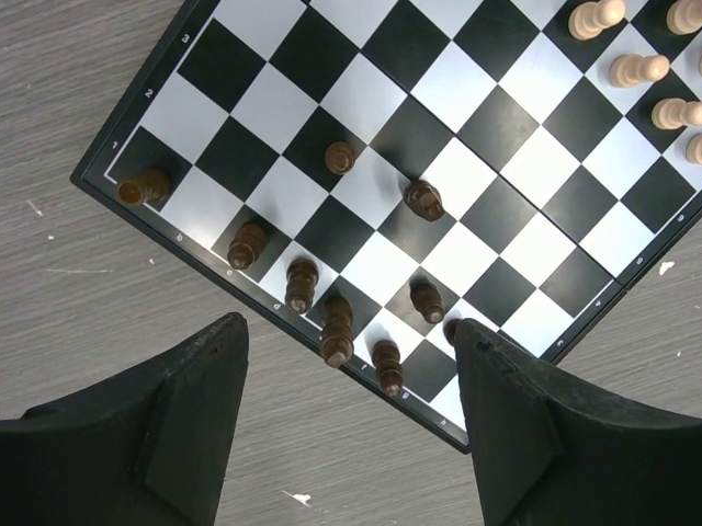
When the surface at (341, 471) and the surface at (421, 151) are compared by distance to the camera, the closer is the surface at (421, 151).
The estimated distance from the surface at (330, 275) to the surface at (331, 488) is 16 cm.
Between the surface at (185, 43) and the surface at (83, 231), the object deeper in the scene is the surface at (83, 231).
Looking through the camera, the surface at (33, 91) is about 24 cm away.
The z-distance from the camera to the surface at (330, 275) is 26 cm.
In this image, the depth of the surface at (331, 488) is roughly 32 cm.
